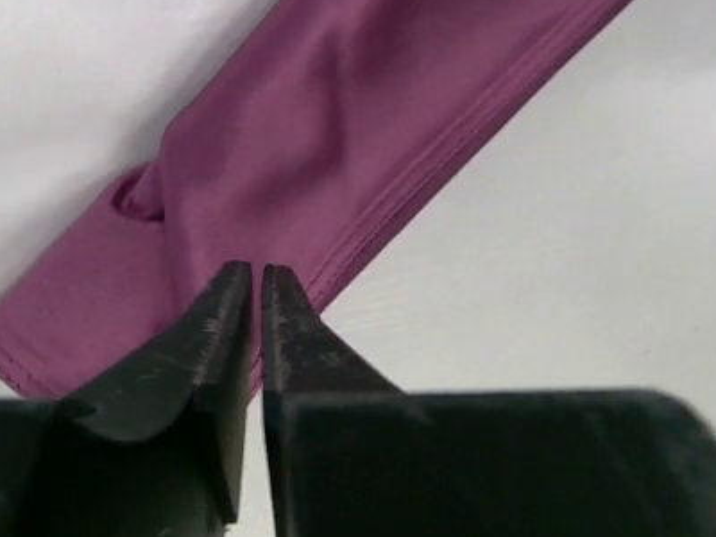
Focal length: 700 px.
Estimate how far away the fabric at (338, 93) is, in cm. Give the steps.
Actual size ≈ 7.8 cm
Endpoints: (264, 19), (436, 191)
Size in pixels = √((436 − 264)² + (191 − 19)²) = 243 px
Distance from the camera = focal length × actual size ÷ size in pixels = 700 × 7.8 ÷ 243 = 22.5 cm
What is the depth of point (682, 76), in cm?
27.7
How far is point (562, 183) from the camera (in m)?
0.273
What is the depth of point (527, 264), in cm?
28.0
